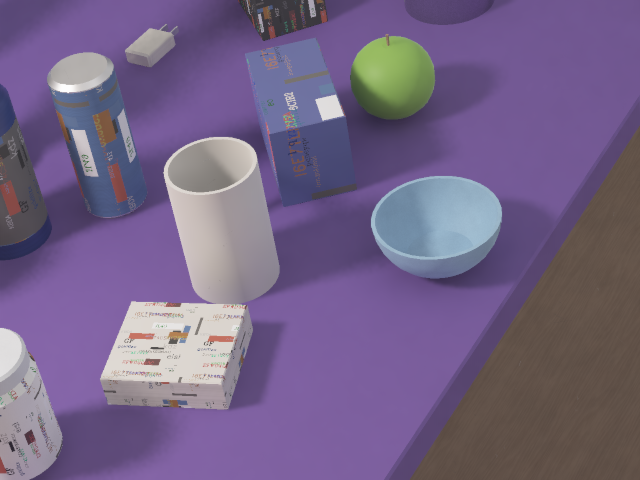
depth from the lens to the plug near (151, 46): 141 centimeters.
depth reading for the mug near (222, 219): 109 centimeters.
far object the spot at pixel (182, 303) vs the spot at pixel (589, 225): The spot at pixel (589, 225).
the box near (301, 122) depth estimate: 118 centimeters.
